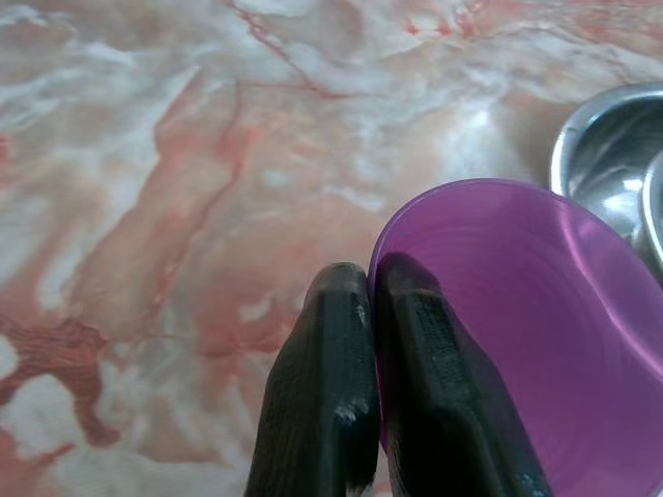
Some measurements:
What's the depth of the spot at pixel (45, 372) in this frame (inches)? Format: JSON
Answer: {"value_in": 6}
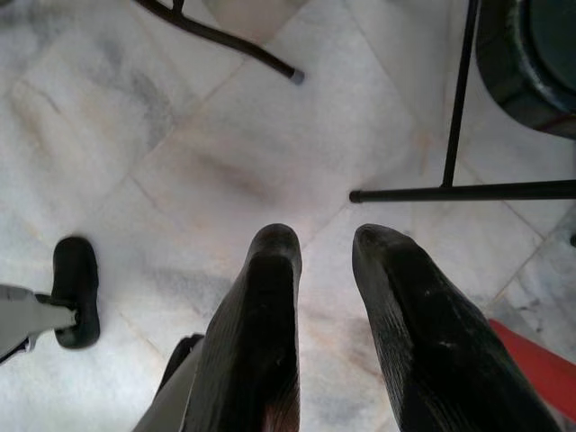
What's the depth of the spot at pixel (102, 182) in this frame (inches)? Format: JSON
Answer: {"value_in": 26}
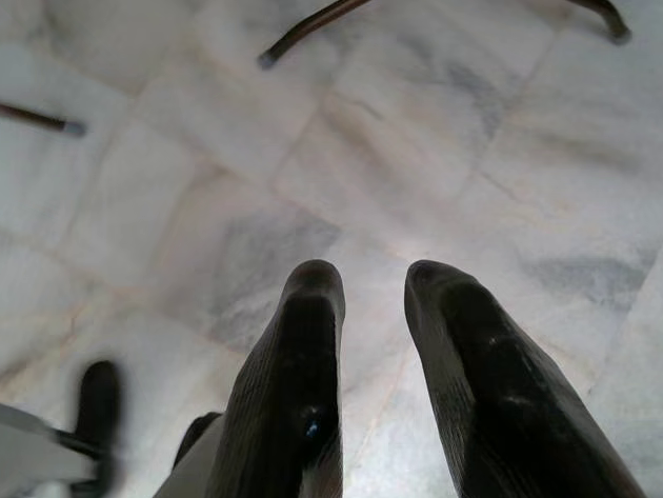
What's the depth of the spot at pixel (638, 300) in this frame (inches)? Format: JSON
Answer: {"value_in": 27}
